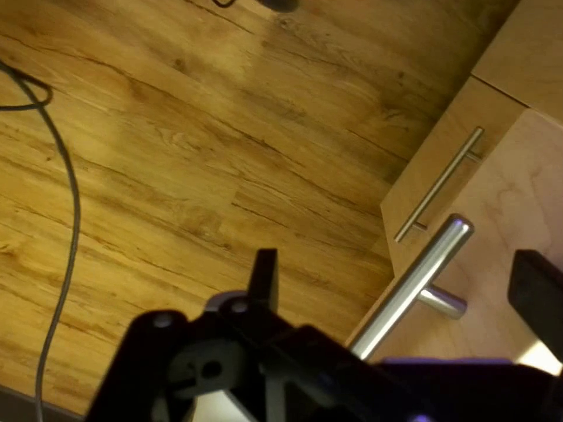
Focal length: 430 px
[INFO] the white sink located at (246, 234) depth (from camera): Not in the image.
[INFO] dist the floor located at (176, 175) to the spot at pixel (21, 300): 62.0 centimeters.
